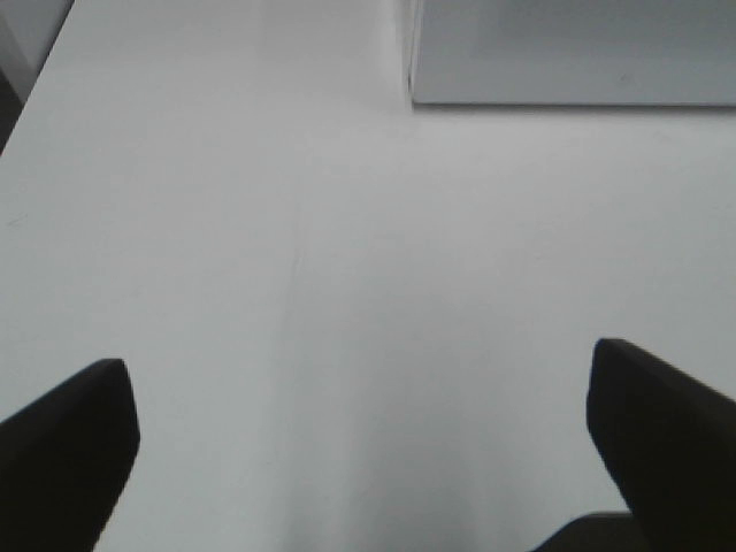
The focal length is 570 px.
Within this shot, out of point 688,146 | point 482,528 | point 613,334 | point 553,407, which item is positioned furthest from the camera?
point 688,146

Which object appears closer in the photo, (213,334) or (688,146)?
(213,334)

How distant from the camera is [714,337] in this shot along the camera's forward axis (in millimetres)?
393

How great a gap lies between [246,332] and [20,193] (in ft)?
0.766

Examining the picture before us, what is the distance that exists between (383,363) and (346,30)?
355 mm

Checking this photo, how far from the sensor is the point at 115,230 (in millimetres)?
445

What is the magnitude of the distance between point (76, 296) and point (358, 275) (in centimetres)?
20.4

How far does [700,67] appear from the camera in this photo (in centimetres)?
47.1

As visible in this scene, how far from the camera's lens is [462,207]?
0.455 metres

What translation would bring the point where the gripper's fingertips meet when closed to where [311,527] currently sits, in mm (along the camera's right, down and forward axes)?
(-31, 127, 208)

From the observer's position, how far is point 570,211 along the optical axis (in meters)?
0.452

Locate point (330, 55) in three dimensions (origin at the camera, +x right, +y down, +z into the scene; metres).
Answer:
(-0.034, -0.190, 0.555)

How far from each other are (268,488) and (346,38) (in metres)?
0.422

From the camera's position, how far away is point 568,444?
0.355 m

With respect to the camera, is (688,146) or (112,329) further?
(688,146)

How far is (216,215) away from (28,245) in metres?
0.142

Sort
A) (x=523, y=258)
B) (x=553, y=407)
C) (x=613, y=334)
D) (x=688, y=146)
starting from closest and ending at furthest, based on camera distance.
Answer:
1. (x=553, y=407)
2. (x=613, y=334)
3. (x=523, y=258)
4. (x=688, y=146)

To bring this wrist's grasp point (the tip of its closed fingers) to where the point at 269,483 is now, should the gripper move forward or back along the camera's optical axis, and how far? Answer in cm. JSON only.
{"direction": "forward", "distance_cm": 22.2}

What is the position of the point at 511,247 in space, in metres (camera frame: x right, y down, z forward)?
(0.111, -0.002, 0.434)

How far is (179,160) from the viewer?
48.4 cm

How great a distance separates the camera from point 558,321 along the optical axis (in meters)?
0.401

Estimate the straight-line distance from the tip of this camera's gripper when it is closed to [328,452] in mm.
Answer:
251

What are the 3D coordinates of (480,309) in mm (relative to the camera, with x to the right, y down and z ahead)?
(82, 42, 406)

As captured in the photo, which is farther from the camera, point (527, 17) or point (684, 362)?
point (527, 17)

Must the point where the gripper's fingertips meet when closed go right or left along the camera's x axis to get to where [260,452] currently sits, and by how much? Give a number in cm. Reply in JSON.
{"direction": "left", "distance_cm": 6.5}

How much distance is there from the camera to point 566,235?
439 millimetres

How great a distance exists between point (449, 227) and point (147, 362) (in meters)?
0.240
